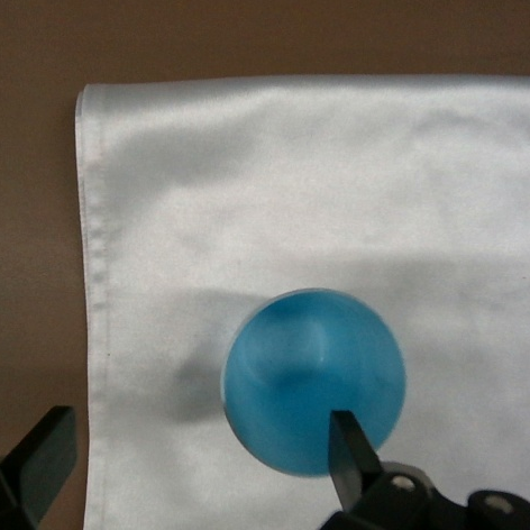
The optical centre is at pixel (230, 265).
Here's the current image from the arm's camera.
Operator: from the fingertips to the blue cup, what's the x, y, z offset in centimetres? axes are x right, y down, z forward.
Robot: 6.0, -0.9, 9.2
